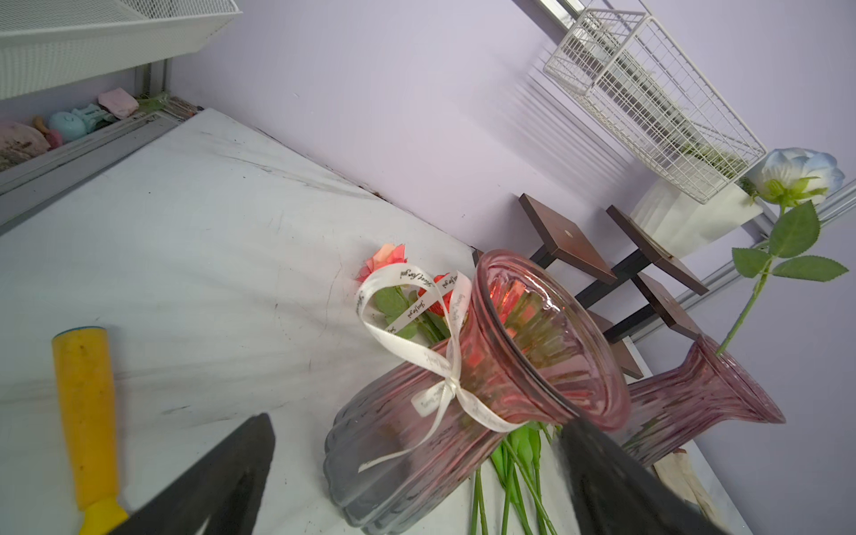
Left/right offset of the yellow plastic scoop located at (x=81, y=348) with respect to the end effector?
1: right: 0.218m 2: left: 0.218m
2: left: 0.218m
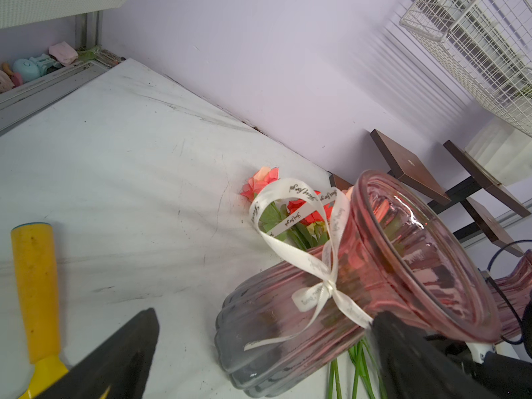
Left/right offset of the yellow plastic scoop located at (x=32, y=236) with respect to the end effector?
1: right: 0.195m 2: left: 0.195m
2: left: 0.195m
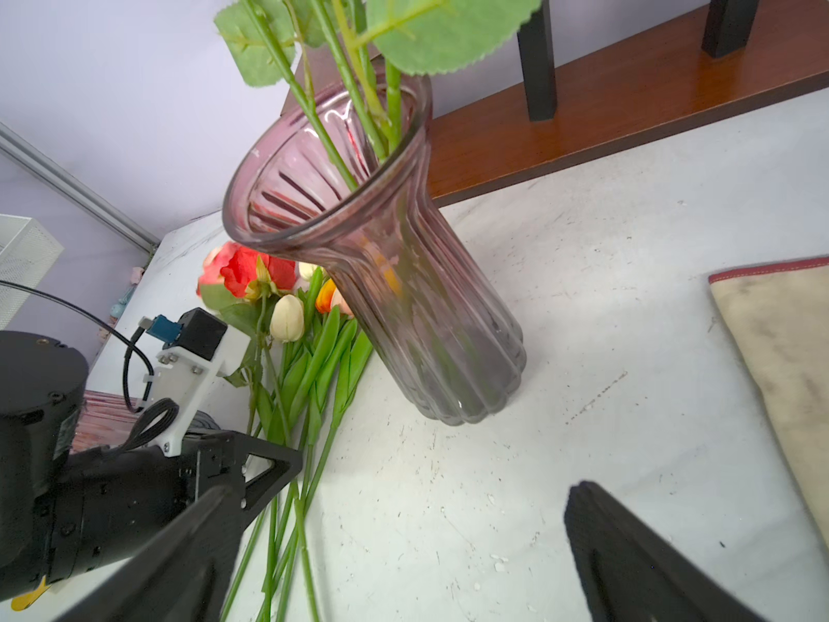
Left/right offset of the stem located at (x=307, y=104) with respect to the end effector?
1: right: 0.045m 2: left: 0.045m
2: left: 0.045m
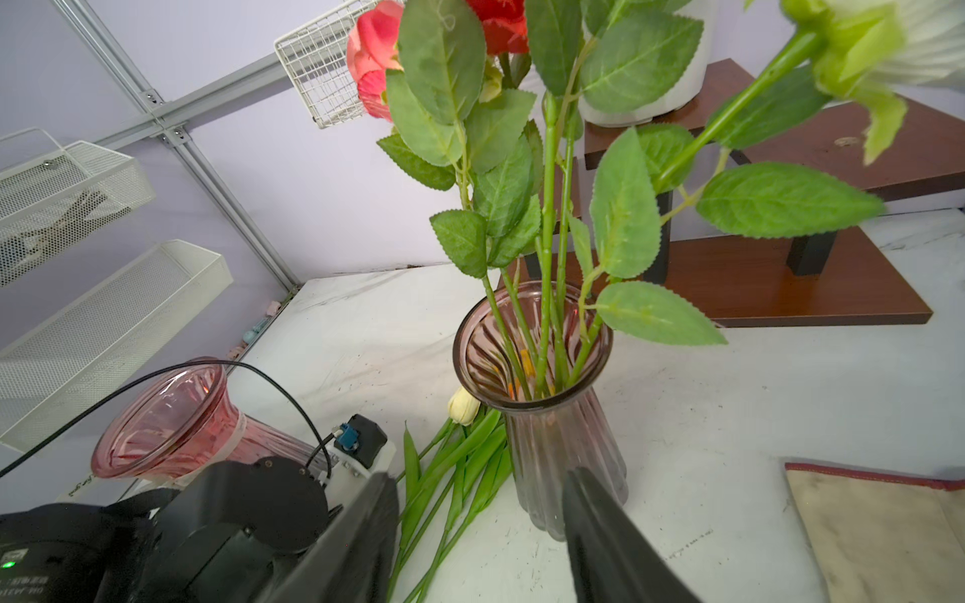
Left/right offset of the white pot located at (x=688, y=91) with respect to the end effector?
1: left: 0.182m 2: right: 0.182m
2: right: 0.182m
